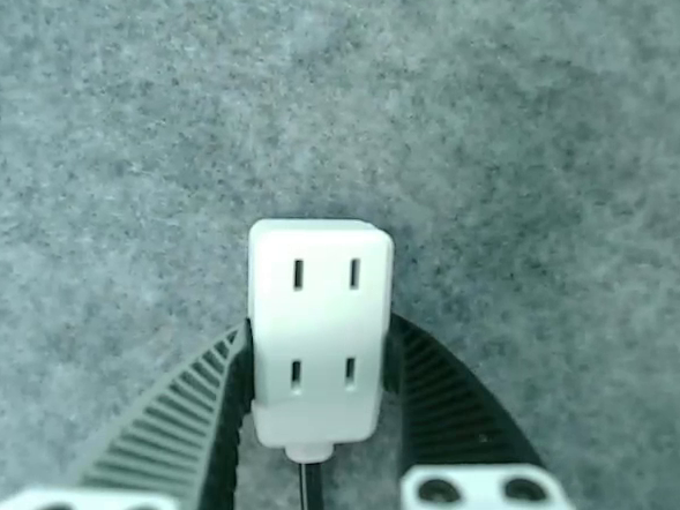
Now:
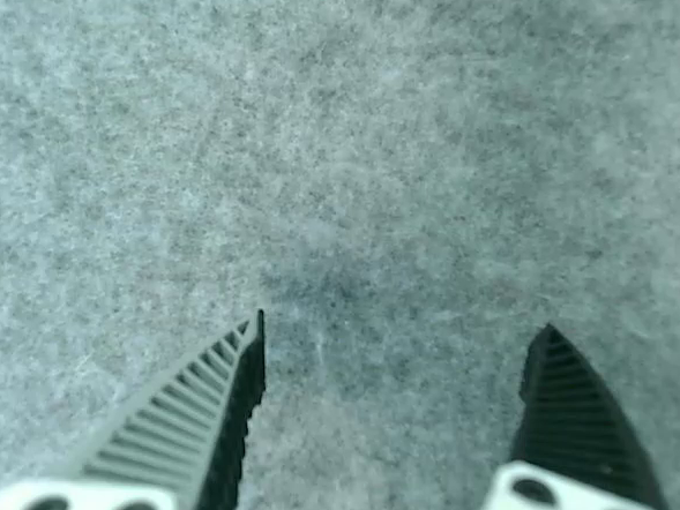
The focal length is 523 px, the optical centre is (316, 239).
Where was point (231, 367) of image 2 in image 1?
on the gripper
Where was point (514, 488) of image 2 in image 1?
on the gripper
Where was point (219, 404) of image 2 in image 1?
on the gripper
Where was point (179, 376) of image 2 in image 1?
on the gripper
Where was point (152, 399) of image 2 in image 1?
on the gripper
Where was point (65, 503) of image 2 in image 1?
on the gripper
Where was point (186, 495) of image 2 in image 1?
on the gripper
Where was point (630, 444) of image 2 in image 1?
on the gripper
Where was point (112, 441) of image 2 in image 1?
on the gripper
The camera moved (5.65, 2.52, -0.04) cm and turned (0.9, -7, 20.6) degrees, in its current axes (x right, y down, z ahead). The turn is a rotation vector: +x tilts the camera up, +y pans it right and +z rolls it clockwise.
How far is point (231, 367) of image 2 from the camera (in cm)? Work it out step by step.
In image 1: it moves with the camera, so can't triangulate
Depth: about 10.3 cm
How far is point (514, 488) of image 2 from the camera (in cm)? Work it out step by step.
In image 1: it moves with the camera, so can't triangulate
Depth: about 6.9 cm
